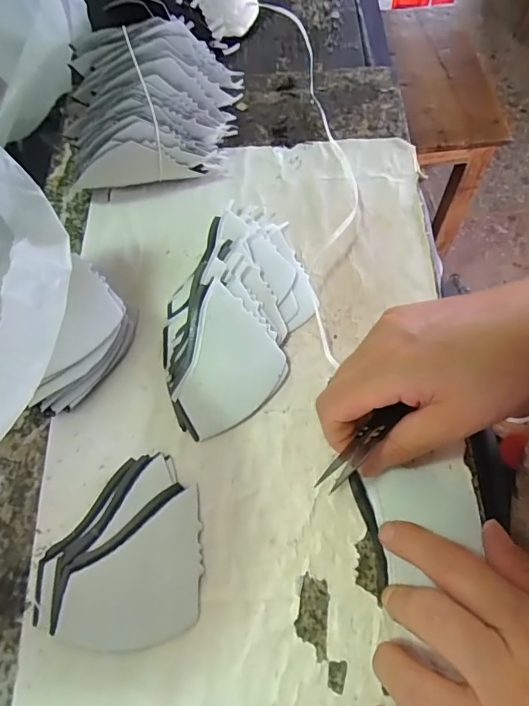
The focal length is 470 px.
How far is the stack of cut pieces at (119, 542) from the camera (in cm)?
25.9
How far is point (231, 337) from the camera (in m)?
0.292
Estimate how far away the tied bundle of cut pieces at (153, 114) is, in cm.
35.0
